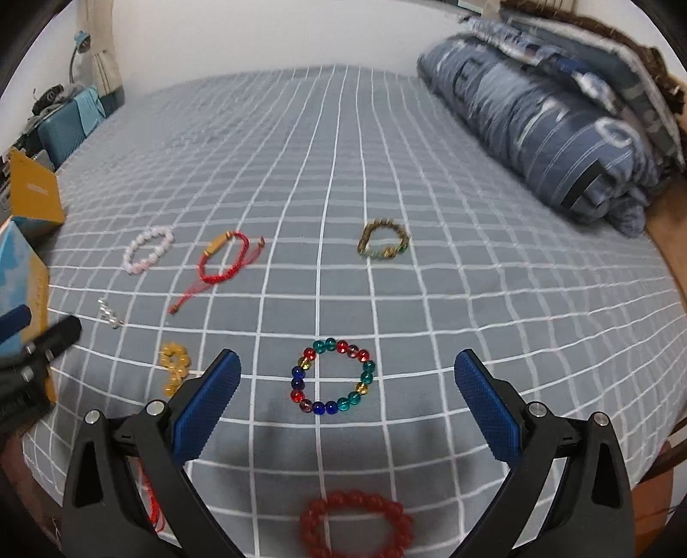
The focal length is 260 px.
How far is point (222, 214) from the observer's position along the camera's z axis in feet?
0.983

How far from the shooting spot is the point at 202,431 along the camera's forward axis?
0.222 feet

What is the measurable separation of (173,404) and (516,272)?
12.71 inches

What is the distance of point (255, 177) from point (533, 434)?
0.420 m

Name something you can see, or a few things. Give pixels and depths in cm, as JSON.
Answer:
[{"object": "multicolour beads", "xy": [333, 376], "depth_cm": 19.2}]

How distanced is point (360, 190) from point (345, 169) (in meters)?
0.071

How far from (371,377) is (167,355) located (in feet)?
0.571

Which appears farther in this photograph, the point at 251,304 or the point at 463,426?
the point at 251,304

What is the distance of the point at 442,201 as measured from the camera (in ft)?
1.153

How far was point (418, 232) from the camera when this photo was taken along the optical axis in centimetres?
30.0

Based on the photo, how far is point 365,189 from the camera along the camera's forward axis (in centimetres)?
35.6

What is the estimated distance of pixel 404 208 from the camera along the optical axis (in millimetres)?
330

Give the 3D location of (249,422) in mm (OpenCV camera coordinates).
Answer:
(-74, 104, 162)

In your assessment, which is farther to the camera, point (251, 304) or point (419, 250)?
point (419, 250)

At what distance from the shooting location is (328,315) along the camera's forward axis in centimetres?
22.4

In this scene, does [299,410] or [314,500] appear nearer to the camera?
[314,500]

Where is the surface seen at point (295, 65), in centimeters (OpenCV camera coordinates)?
(-22.1, -86.1, 78.4)

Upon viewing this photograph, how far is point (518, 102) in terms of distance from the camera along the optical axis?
366 millimetres
